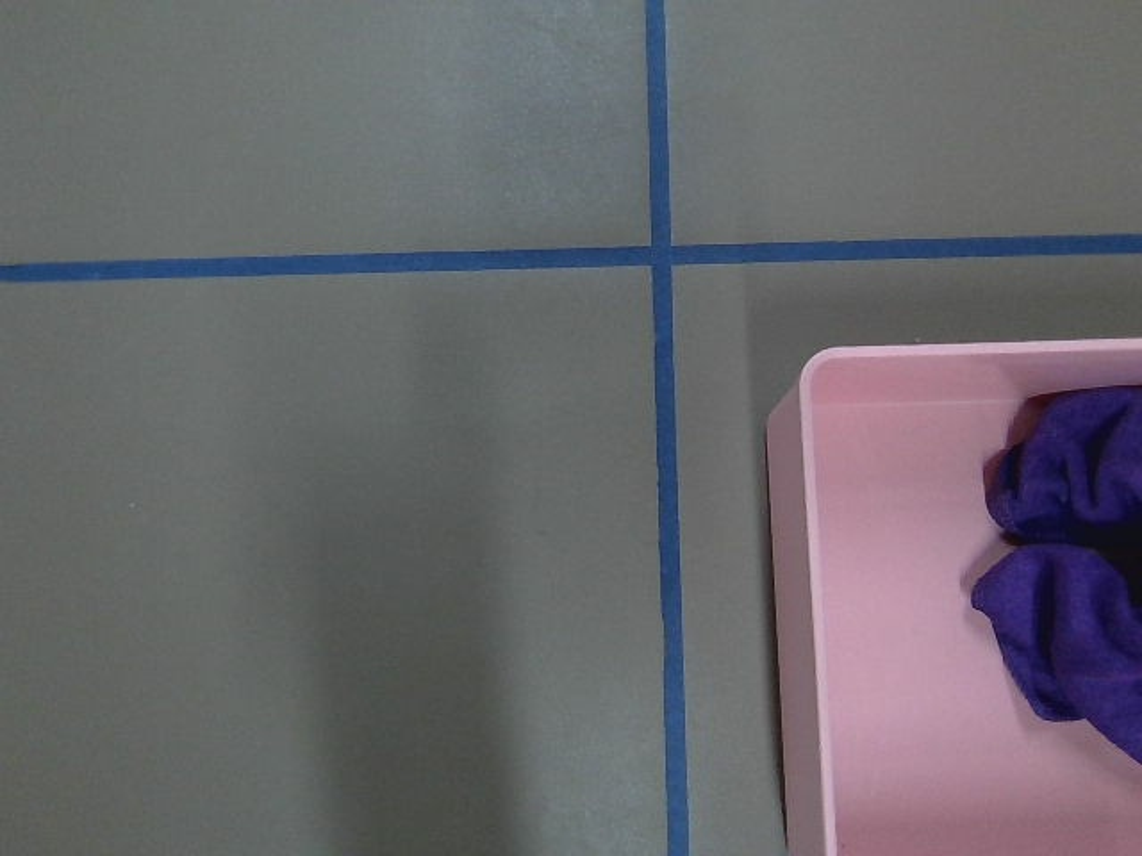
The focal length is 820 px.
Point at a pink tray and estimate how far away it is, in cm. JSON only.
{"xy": [839, 609], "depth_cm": 39.9}
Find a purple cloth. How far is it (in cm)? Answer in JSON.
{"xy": [1071, 591], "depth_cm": 36.3}
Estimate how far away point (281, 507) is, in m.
0.41
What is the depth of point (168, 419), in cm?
41.8
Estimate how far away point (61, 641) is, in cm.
40.8
